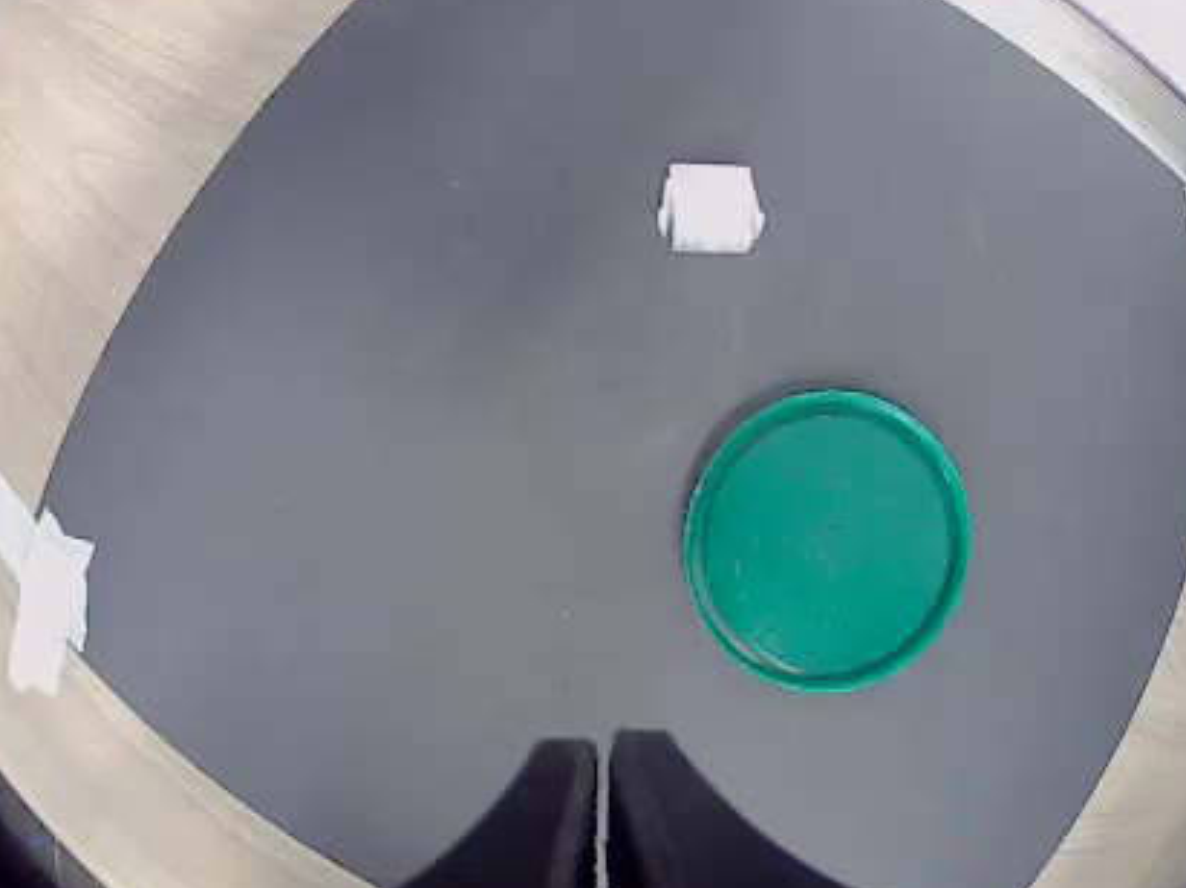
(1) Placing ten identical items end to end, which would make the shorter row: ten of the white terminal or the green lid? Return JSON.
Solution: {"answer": "the white terminal"}
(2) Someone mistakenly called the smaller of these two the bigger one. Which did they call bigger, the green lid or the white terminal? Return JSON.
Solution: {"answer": "the white terminal"}
